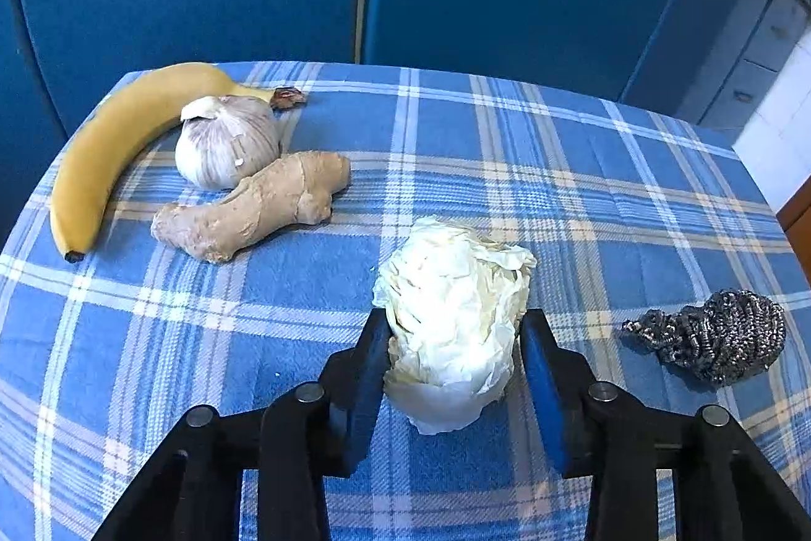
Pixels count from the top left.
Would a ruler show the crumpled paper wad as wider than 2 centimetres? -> yes
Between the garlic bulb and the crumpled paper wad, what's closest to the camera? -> the crumpled paper wad
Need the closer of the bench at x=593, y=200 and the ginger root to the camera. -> the ginger root
